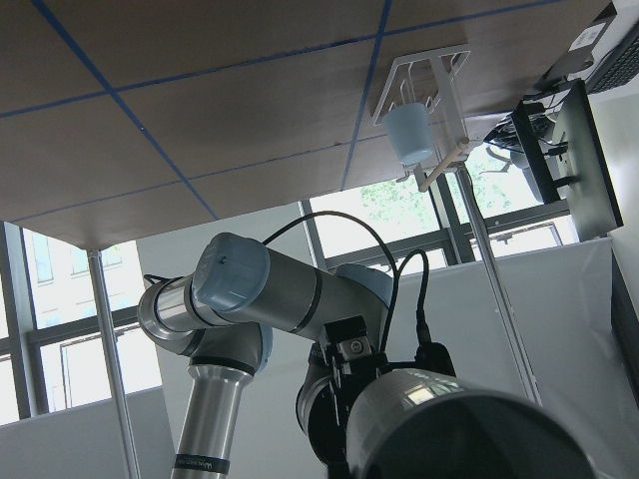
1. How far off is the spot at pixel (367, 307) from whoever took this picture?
Roughly 0.543 meters.
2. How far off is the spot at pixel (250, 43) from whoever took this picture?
Roughly 0.626 meters.
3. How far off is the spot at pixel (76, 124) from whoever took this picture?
Roughly 0.708 meters.
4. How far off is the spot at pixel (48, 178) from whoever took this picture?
Roughly 0.860 meters.
